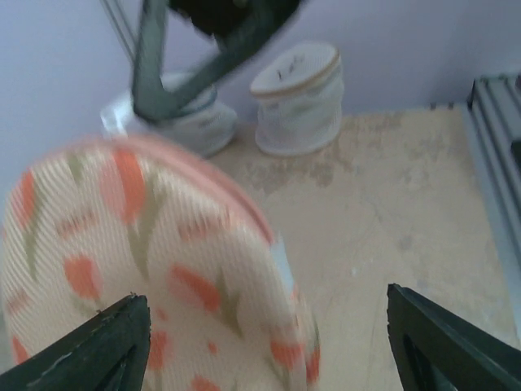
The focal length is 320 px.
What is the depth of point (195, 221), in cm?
11.6
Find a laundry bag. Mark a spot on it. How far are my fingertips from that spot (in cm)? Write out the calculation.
Where the fingertips would meet: at (266, 309), depth: about 9.5 cm
Laundry bag: at (297, 91), depth: about 49.6 cm
Forward = object depth - fingertip depth = 49.6 - 9.5 = 40.1 cm
Right of the fingertips: about 5.5 cm
Down from the fingertips: about -19.7 cm
Distance = sqrt(forward^2 + right^2 + down^2) = sqrt(40.1^2 + 5.5^2 + (-19.7)^2) = 45.0 cm
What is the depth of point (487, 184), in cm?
40.5
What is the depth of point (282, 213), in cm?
45.8
